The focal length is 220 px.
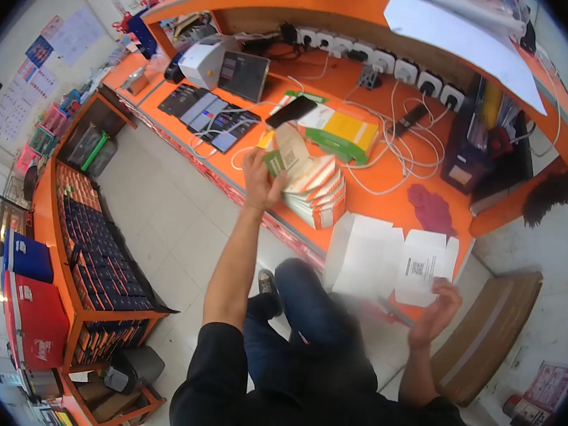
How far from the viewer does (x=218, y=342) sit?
273 millimetres

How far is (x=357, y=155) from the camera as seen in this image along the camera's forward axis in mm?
532

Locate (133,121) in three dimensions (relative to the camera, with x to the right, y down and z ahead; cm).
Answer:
(-180.0, -111.9, 198.0)

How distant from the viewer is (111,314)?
32.67 inches

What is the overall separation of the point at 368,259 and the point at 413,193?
206 mm

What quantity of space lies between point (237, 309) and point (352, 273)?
266 mm

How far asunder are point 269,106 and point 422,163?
1.637 feet

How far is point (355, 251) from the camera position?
0.474 m

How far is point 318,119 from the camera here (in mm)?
588

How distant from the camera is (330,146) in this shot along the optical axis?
1.796 ft

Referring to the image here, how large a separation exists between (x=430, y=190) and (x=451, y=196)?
67mm

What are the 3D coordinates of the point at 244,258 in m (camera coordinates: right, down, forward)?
(-0.075, 0.086, 0.409)

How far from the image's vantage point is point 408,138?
0.544 m

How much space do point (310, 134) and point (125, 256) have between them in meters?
1.665

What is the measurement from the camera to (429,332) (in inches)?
9.91

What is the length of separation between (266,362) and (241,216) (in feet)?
1.409

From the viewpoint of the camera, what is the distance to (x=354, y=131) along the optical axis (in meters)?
0.549

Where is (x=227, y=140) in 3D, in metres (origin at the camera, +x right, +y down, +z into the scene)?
(-0.173, -0.224, 0.630)
